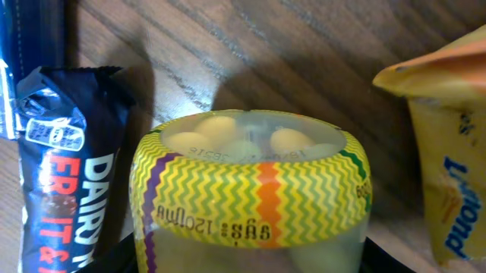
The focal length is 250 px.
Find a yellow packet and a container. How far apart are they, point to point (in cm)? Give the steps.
Yellow packet: pixel (439, 80), depth ≈ 4.9 cm
Container: pixel (250, 179), depth ≈ 5.0 cm
Offset in the image plane ≈ 4.3 cm
Depth offset = 5.0 - 4.9 = 0.1 cm
Distance = √(offset in the image plane² + depth offset²) = √(4.3² + 0.1²) = 4.3 cm
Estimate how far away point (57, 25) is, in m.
0.085
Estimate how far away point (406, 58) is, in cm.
7.6
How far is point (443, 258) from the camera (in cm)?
7.2
